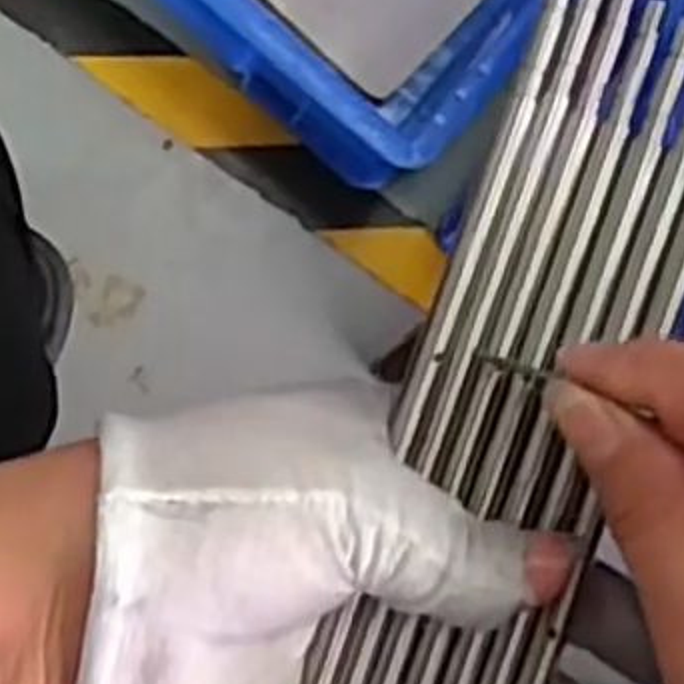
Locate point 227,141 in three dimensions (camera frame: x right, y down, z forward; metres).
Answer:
(-0.063, -0.110, 0.702)

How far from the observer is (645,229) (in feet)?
0.946

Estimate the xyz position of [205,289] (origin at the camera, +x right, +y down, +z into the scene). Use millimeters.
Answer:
(-75, -29, 704)

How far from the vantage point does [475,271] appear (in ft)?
0.933

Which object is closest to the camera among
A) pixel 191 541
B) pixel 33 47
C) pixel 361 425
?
pixel 191 541

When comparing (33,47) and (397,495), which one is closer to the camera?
(397,495)

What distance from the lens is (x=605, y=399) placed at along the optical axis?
25.4 cm

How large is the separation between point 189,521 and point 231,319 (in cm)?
46.5

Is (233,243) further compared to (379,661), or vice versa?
(233,243)

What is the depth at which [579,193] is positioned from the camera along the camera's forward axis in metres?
0.289

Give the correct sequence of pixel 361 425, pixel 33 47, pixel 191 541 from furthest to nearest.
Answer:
pixel 33 47 → pixel 361 425 → pixel 191 541

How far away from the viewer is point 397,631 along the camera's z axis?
0.292m

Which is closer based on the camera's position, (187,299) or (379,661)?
(379,661)

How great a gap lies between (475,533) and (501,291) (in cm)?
5.5

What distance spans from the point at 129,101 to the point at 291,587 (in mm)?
481

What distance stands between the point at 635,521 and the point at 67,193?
0.490m

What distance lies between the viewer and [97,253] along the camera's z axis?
2.246 feet

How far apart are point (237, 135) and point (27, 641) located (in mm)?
483

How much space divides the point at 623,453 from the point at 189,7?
1.385 ft

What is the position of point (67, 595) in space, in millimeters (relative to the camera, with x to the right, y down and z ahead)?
(-54, 50, 252)

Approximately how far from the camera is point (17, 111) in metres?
0.671

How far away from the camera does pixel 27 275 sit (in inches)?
13.28

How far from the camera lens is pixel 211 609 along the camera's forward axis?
0.249m
